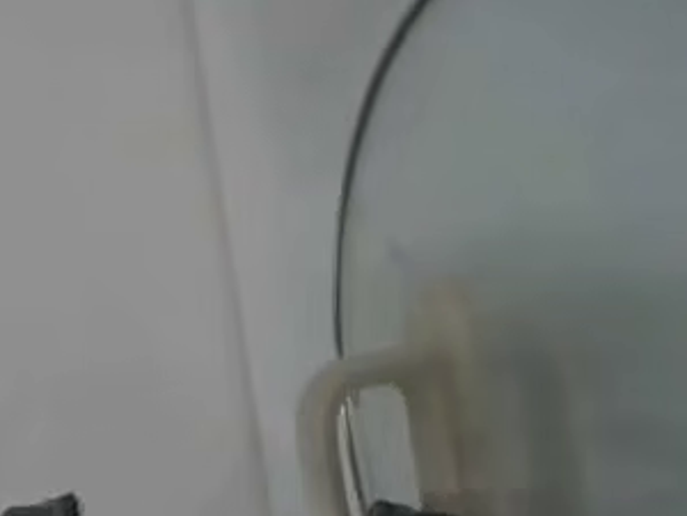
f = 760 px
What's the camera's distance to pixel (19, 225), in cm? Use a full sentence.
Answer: Relative to the camera, pixel (19, 225) sits at a depth of 47.8cm.
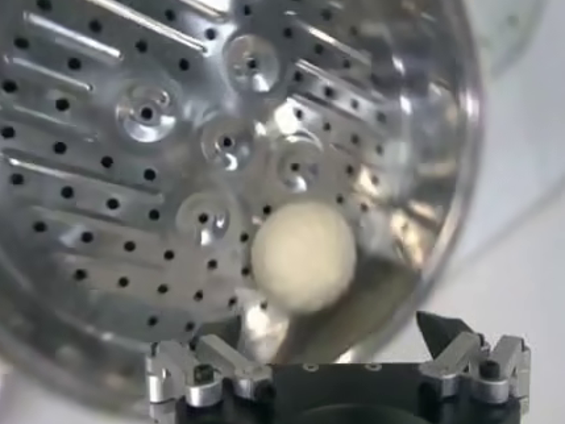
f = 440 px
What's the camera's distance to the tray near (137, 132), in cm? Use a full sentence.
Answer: Relative to the camera, the tray near (137, 132) sits at a depth of 26.1cm.
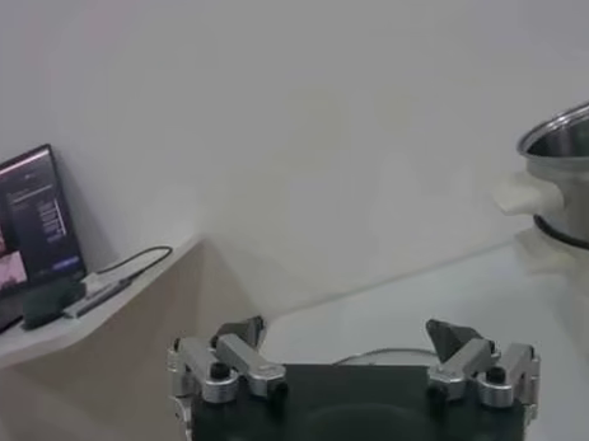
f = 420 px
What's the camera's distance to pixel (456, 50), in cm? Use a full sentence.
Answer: Relative to the camera, pixel (456, 50) sits at a depth of 61.4cm.
